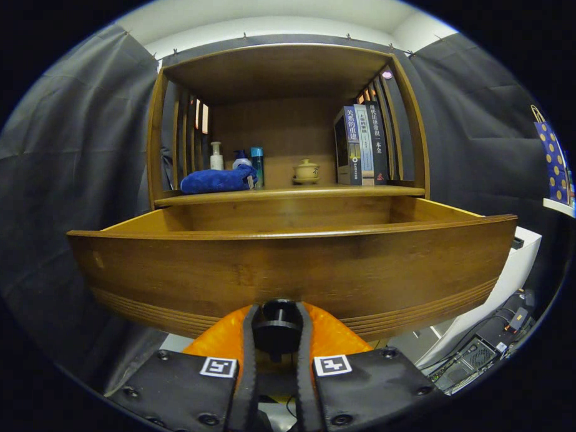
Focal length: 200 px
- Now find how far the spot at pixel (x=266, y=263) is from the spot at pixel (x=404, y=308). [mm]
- 157 mm
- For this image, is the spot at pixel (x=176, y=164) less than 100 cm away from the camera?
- yes
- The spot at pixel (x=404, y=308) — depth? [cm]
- 17.0 cm
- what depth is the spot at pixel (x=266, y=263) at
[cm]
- 16.4 cm
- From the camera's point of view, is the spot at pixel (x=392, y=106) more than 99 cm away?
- no
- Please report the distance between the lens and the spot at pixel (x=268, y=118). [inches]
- 27.7 in
